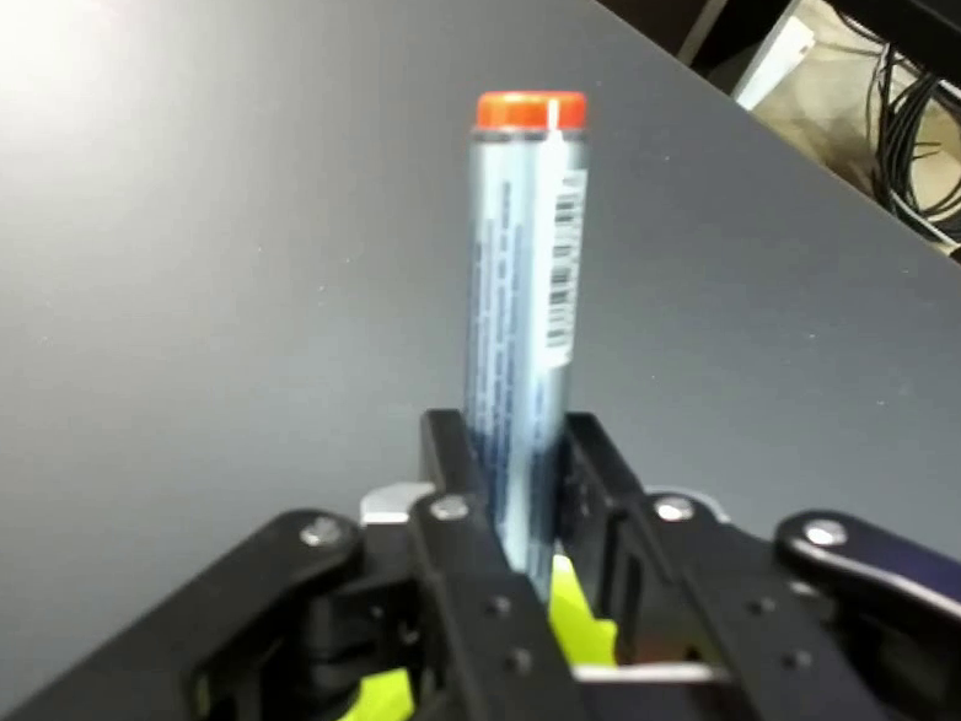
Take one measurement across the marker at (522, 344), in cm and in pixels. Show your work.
Physical span ~ 1.7 cm
Endpoints: (470, 343), (572, 346)
Apparent span = sqrt((572 - 470)**2 + (346 - 343)**2) = 102 px
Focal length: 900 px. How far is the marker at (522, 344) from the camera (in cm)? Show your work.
Distance from the camera = focal length * physical span / apparent span = 900 * 1.7 / 102 = 15.0 cm
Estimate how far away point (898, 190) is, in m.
1.182
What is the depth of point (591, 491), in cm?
14.5
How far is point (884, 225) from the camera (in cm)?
34.4
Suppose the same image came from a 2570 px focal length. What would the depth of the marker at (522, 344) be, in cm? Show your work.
Distance from the camera = focal length * physical span / apparent span = 2570 * 1.7 / 102 = 42.8 cm
